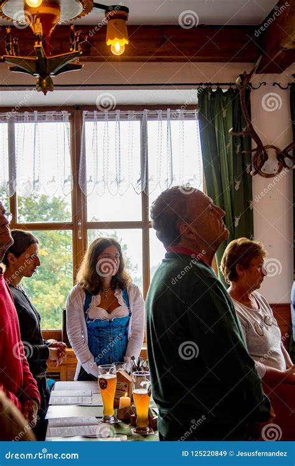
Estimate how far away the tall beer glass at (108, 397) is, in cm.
183.2
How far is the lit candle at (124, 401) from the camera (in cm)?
187.1
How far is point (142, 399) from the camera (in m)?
1.710
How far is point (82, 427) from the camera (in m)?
1.729
